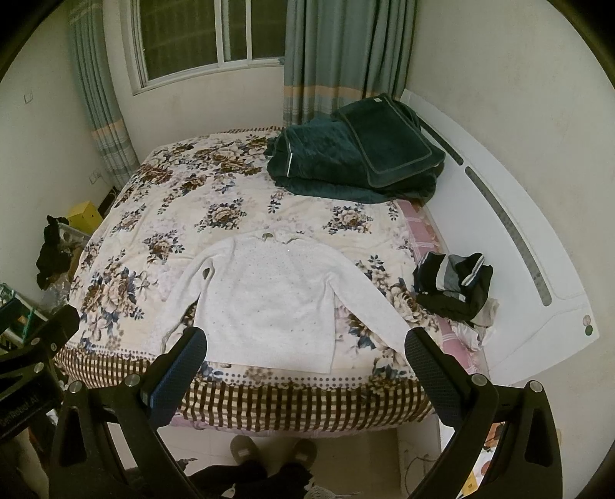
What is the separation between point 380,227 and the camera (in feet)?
3.205

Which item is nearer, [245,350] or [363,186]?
[245,350]

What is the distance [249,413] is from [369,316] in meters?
0.483

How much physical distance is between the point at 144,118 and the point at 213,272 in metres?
1.839

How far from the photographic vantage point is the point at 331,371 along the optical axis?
2.065 ft

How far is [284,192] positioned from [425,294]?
759 mm

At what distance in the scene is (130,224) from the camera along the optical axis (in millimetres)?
941

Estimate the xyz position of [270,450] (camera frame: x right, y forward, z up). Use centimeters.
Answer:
(-16.0, 85.7, -87.3)

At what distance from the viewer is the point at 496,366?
583 millimetres

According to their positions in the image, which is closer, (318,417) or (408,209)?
(318,417)

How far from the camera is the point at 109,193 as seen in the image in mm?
1763

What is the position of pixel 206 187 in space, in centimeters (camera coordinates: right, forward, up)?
(-50.1, 109.0, 39.9)

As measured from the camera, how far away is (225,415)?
565 mm

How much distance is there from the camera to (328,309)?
2.436 feet

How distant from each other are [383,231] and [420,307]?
365mm

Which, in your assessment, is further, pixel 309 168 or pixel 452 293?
pixel 309 168

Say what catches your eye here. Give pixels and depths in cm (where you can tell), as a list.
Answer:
- white headboard (511, 269)
- sweater (269, 303): 74.5 cm

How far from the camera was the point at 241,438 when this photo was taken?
86.0cm
